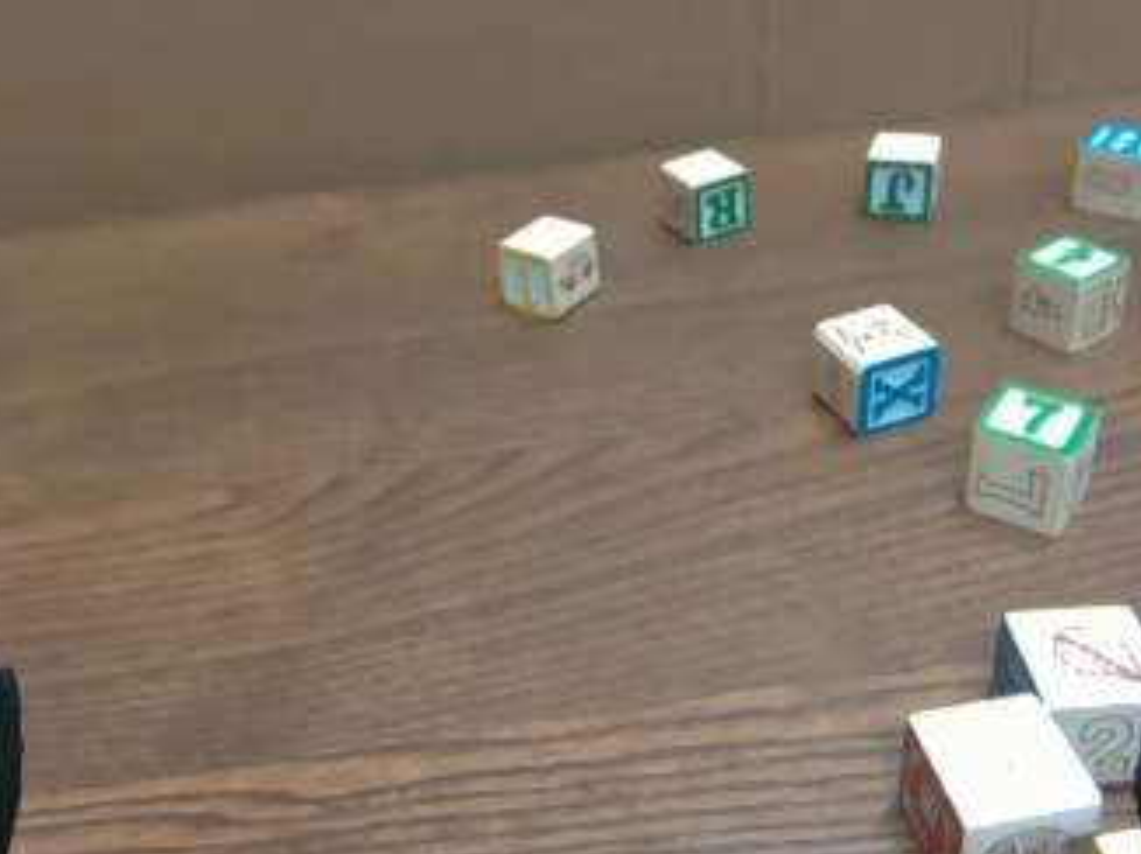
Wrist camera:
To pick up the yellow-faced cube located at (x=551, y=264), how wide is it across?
roughly 3.9cm

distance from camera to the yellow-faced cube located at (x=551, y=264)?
About 46.2cm from the camera.

